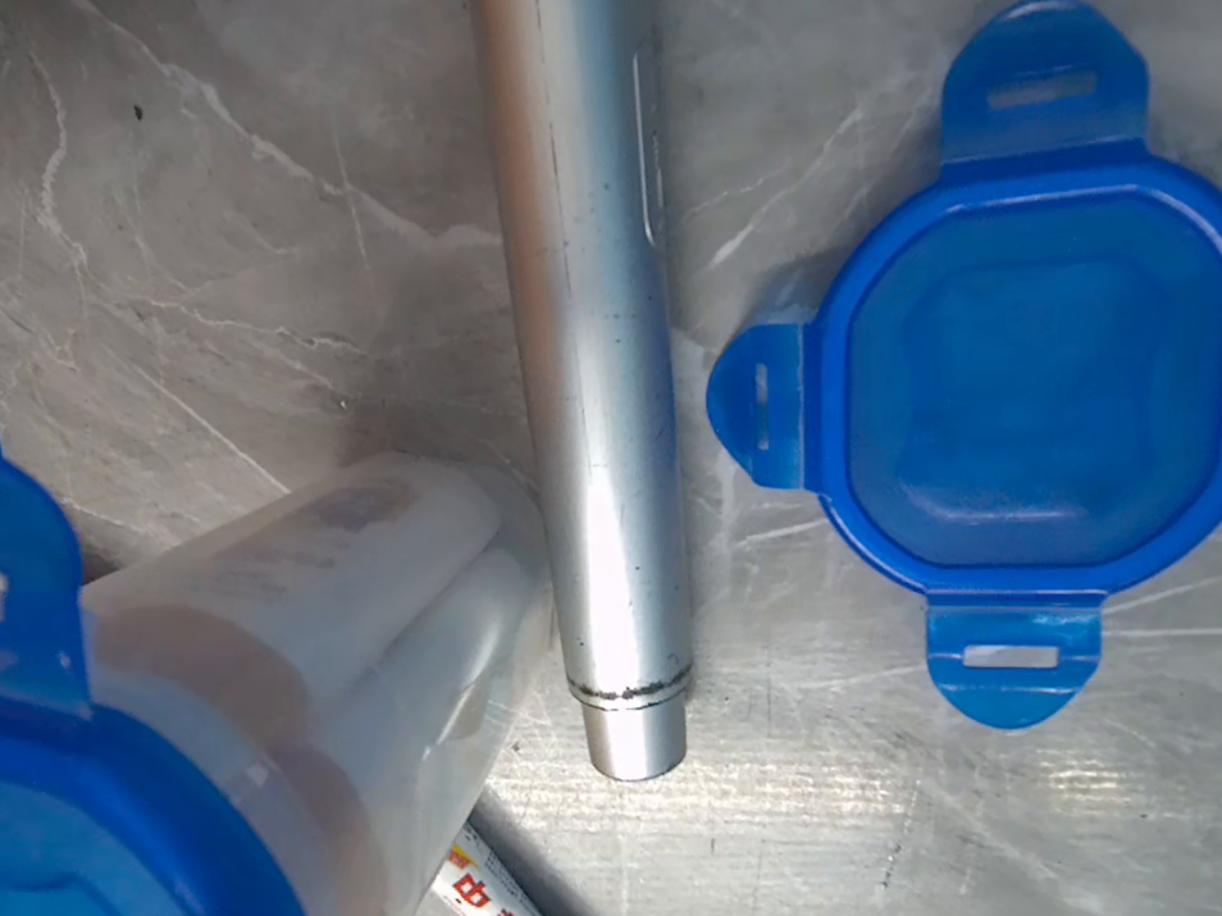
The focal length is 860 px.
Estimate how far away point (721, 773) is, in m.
0.23
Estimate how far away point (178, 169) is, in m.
0.22
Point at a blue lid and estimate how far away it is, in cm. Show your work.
Pixel: (1054, 365)
Opposite edges: (887, 216), (1202, 538)
Size in pixels = √((1202 - 887)² + (538 - 216)²) = 450 px
Physical size ≈ 8.5 cm
Depth = focal length × physical size / size in pixels = 860 × 8.5 / 450 = 16.2 cm
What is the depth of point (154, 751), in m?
0.09
